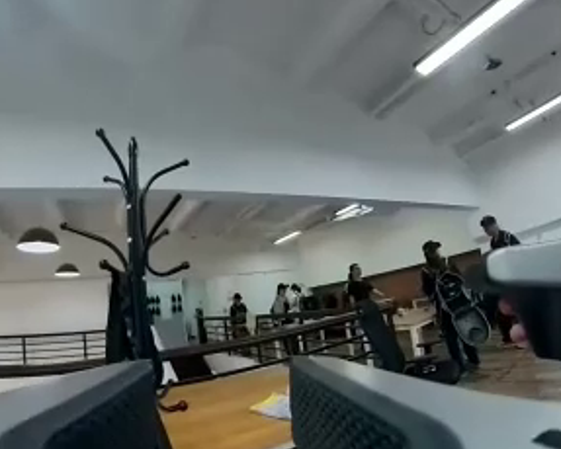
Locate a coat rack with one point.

[133, 244]

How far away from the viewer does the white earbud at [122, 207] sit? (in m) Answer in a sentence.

The camera can't see the white earbud from here.

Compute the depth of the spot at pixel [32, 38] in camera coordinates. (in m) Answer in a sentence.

That's 1.69m.

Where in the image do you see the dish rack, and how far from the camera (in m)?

This photo doesn't show any dish rack.

